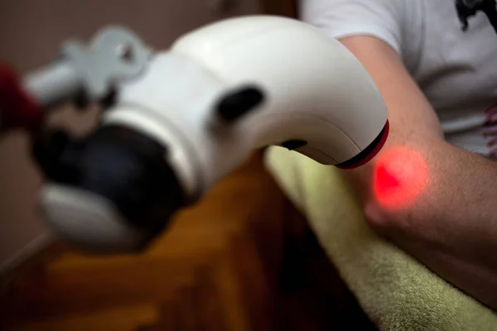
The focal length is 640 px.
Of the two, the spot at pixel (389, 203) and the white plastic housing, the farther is the spot at pixel (389, 203).
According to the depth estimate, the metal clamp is 15.5 inches from the camera.
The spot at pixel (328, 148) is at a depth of 19.8 inches.
